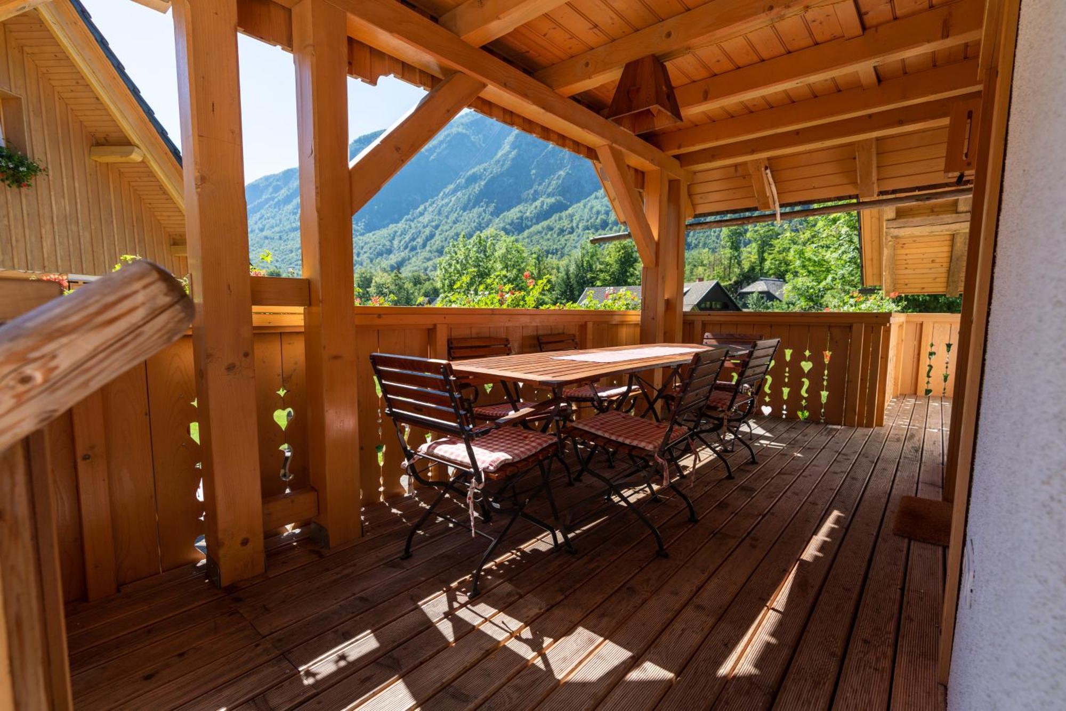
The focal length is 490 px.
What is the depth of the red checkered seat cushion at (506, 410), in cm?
300.4
